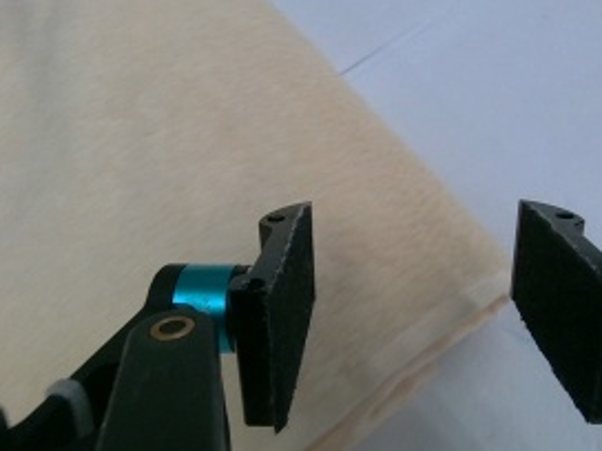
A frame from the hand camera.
Query: What distance separates the towel at column 63, row 124 from the camera?
a) 19.5 centimetres b) 90.2 centimetres c) 41.9 centimetres d) 9.1 centimetres
Result: a
Query: Quick one: depth of point column 532, row 303?
a) 13.6 centimetres b) 9.0 centimetres
Result: b
Query: I'd like to know which is nearer the camera: point column 122, row 242 or point column 465, row 244.
a) point column 122, row 242 b) point column 465, row 244
Result: b
Query: How far is point column 257, row 319 from me, looking through this camera?
a) 7.4 centimetres b) 3.5 centimetres c) 33.7 centimetres d) 15.8 centimetres
Result: a
Query: Has point column 127, row 155 got more than 9 centimetres of space between it and the camera?
a) No b) Yes
Result: b
Query: How far into the scene is point column 111, row 155, counting from the camera?
a) 37.5 centimetres b) 18.4 centimetres
Result: b
